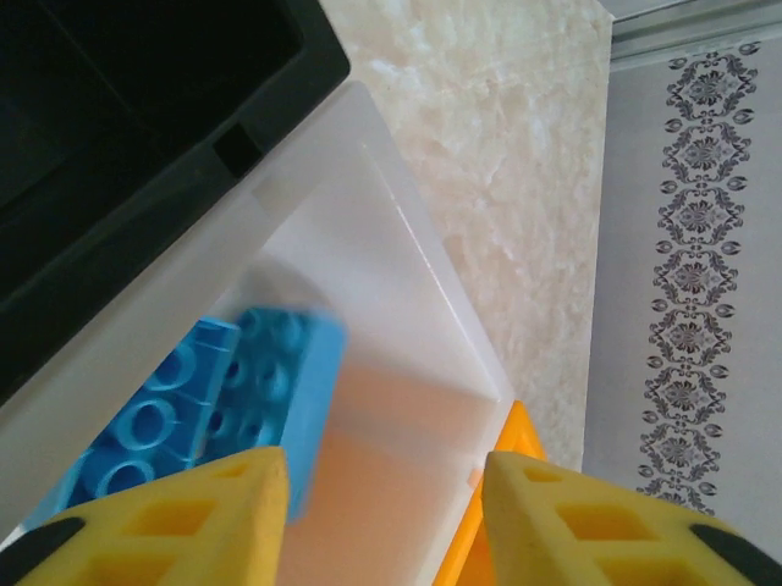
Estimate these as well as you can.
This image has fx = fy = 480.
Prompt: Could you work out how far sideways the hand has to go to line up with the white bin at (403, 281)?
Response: 0.5 cm to the right

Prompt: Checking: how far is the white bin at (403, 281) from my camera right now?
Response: 13.4 cm

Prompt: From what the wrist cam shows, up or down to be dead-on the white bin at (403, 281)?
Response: up

